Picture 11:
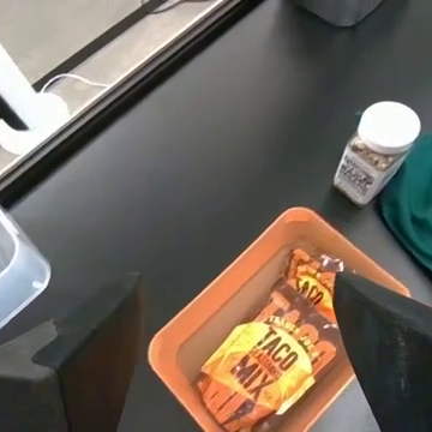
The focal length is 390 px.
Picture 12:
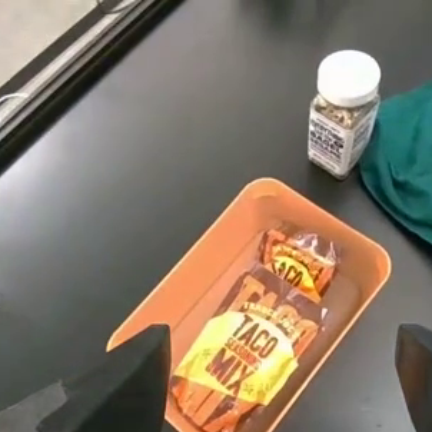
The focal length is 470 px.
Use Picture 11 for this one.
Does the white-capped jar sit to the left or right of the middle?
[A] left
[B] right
B
